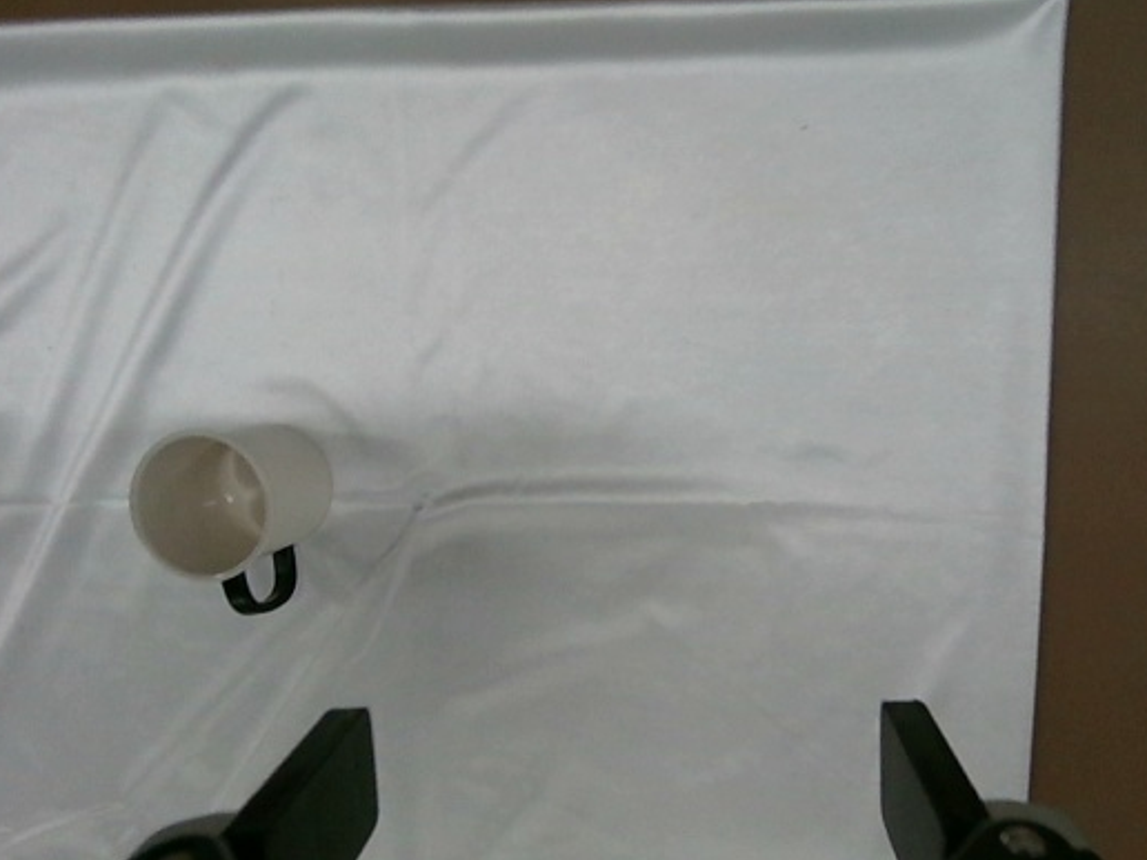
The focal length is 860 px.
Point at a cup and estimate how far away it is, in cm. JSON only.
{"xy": [221, 498], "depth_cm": 60.4}
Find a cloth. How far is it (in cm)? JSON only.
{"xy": [650, 305], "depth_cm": 57.9}
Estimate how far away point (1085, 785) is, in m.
0.569
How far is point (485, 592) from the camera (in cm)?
60.7
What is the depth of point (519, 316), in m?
0.590
